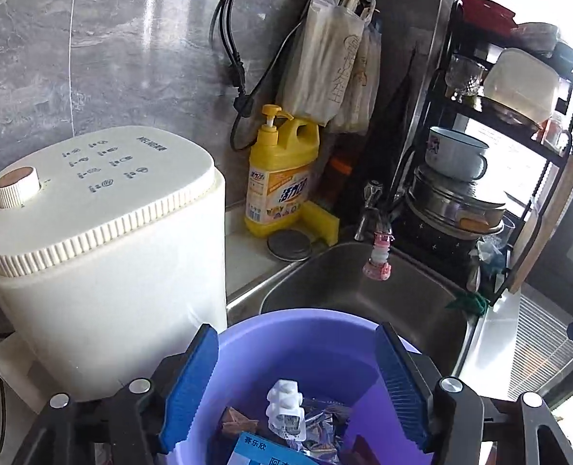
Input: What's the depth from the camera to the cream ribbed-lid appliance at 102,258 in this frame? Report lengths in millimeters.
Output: ~135 mm
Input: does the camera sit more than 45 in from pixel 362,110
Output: no
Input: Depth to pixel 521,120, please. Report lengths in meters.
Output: ~0.388 m
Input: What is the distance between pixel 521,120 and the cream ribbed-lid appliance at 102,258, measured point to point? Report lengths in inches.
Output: ~24.5 in
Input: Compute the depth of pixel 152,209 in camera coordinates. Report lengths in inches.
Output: ~6.1 in
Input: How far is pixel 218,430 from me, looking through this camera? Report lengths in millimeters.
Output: ~210 mm
